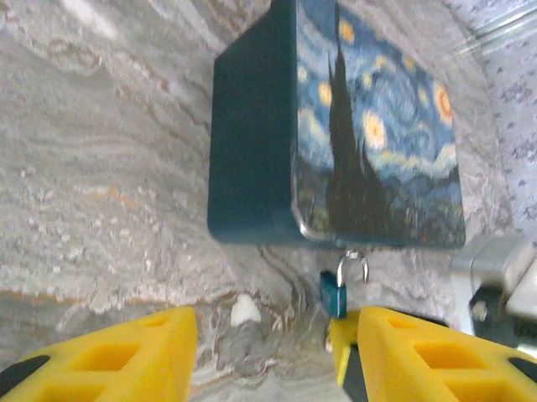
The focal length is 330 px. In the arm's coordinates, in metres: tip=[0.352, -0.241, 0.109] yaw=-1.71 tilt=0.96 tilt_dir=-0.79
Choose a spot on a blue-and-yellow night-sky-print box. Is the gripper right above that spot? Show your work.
Blue-and-yellow night-sky-print box: at (375, 167)
Where the gripper would land: (153, 310)
Error right in the picture ≈ 0.079 m
Error up in the picture ≈ 0.071 m
Picture right, in the arm's axes = (cos(yaw), sin(yaw)) = (cos(-1.71), sin(-1.71)) = (-0.139, -0.990)
Picture up, in the arm's axes = (-sin(yaw), cos(yaw)) = (0.990, -0.139)
Move = error right × picture right + error up × picture up = 0.079 × (-0.139, -0.990) + 0.071 × (0.990, -0.139) = (0.059, -0.088) m
Target = tip + move = (0.352, -0.241) + (0.059, -0.088) = (0.411, -0.329) m
Length of the move = √(0.059² + (-0.088)²) = 0.106 m
Lined up (within 0.02 m)? 0.106 ≥ 0.02, so no
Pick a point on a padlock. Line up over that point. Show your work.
Padlock: at (332, 282)
Where the gripper would land: (153, 310)
Error right in the picture ≈ 0.114 m
Error up in the picture ≈ 0.015 m
Picture right, in the arm's axes = (cos(yaw), sin(yaw)) = (cos(-1.71), sin(-1.71)) = (-0.139, -0.990)
Picture up, in the arm's axes = (-sin(yaw), cos(yaw)) = (0.990, -0.139)
Move = error right × picture right + error up × picture up = 0.114 × (-0.139, -0.990) + 0.015 × (0.990, -0.139) = (-0.001, -0.115) m
Target = tip + move = (0.352, -0.241) + (-0.001, -0.115) = (0.351, -0.356) m
Length of the move = √((-0.001)² + (-0.115)²) = 0.115 m
Already lined up (within 0.02 m)? 0.115 ≥ 0.02, so no
